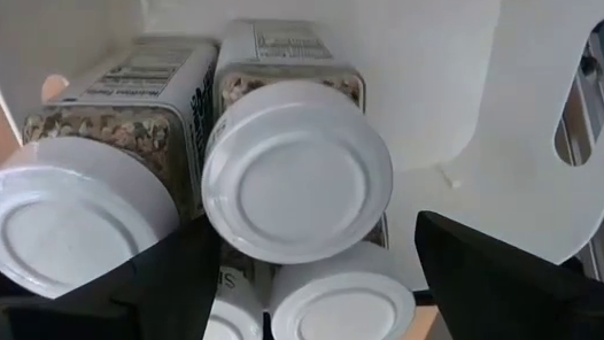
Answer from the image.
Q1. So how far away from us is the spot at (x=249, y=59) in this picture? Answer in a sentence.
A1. From where the picture was taken, the spot at (x=249, y=59) is about 0.109 m away.

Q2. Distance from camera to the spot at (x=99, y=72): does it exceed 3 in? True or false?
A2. True

